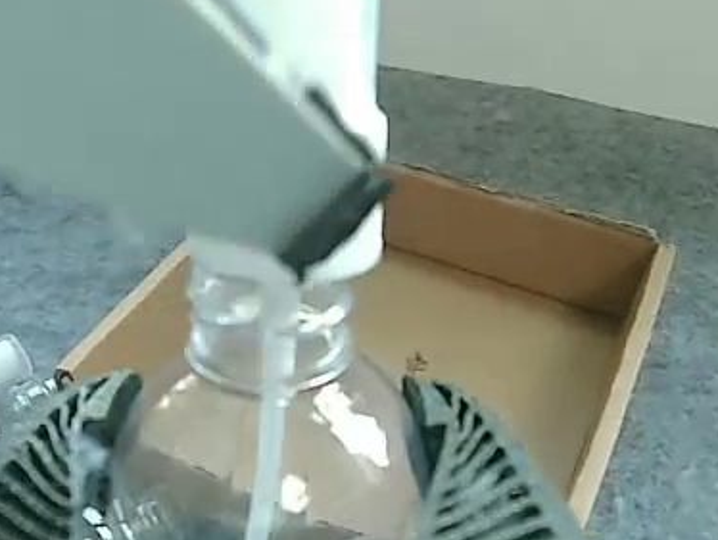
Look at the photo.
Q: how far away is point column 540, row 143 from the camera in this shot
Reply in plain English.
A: The camera sees point column 540, row 143 at a depth of 43.7 cm.
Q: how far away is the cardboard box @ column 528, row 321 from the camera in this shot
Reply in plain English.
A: The camera sees the cardboard box @ column 528, row 321 at a depth of 33.6 cm.
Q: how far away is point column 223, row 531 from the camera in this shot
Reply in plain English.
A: The camera sees point column 223, row 531 at a depth of 10.4 cm.
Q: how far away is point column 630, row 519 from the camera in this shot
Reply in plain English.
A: The camera sees point column 630, row 519 at a depth of 27.4 cm.
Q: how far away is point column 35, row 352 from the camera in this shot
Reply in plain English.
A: The camera sees point column 35, row 352 at a depth of 31.5 cm.
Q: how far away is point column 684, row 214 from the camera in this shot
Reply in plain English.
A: The camera sees point column 684, row 214 at a depth of 39.6 cm.
